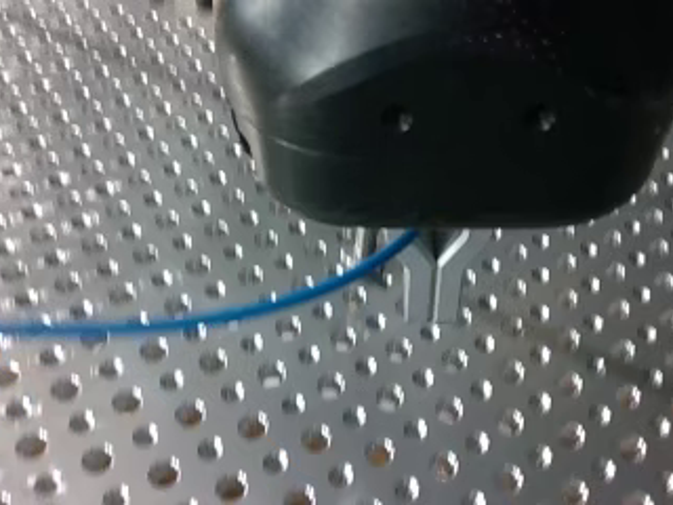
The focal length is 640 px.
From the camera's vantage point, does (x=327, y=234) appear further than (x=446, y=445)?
Yes

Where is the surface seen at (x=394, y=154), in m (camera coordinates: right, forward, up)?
(0.007, 0.082, 0.013)

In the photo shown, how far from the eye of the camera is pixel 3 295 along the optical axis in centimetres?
23.3

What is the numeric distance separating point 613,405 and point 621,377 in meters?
0.013

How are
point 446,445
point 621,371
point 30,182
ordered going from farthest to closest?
point 30,182
point 621,371
point 446,445

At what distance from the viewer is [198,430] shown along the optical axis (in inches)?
7.93

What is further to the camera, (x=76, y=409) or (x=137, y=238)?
(x=137, y=238)

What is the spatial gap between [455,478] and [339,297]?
0.078 m

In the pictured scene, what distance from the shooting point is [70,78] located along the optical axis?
32.4 centimetres

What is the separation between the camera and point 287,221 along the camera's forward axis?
263 mm

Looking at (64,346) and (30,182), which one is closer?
(64,346)

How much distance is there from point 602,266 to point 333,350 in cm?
11.9

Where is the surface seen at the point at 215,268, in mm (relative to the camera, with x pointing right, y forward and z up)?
(-45, 245, -6)

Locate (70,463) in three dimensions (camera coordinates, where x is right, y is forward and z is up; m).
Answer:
(-0.078, 0.193, -0.062)

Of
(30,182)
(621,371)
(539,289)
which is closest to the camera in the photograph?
(621,371)

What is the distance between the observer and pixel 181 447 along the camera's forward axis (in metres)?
0.197

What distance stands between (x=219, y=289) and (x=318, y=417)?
65mm

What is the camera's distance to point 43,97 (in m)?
0.314

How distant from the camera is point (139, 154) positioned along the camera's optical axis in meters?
0.290

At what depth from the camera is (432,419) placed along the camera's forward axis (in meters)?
0.206

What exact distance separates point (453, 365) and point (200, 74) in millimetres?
205

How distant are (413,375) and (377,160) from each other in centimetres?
14.6

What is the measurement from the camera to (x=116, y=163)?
0.285m
